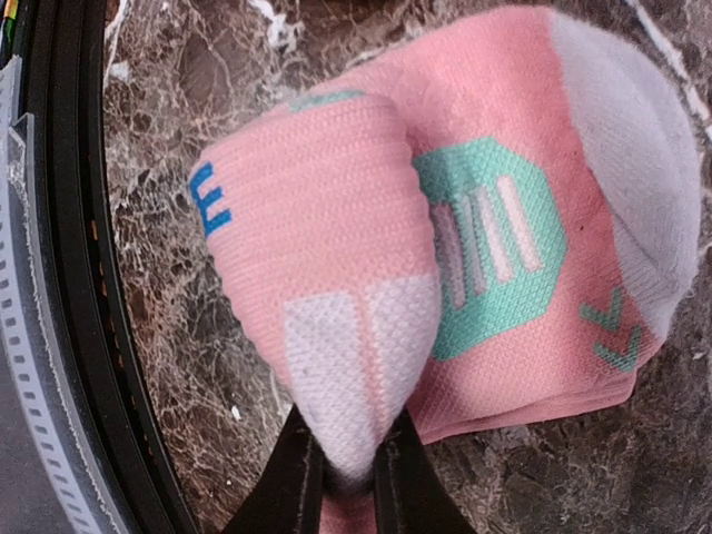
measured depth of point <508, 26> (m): 0.071
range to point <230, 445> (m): 0.126
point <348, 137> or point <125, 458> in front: point <348, 137>
